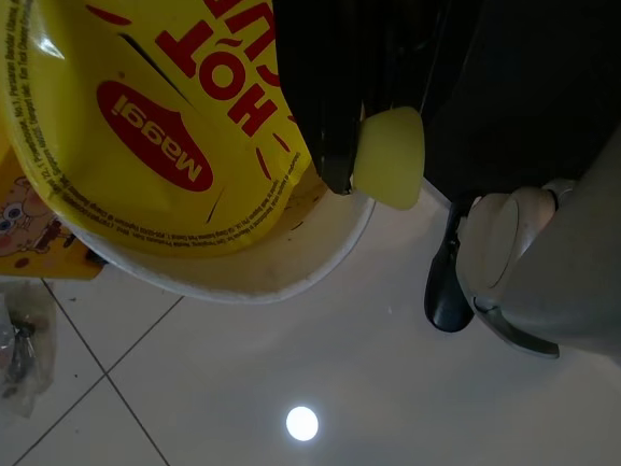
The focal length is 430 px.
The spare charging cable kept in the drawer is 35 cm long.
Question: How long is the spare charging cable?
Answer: 35 cm

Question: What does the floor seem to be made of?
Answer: Glossy tiles

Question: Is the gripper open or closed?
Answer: The gripper looks closed on the edge of the cup.

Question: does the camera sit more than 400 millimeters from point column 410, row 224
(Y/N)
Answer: Y.

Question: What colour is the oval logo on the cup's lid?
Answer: The oval logo is red.

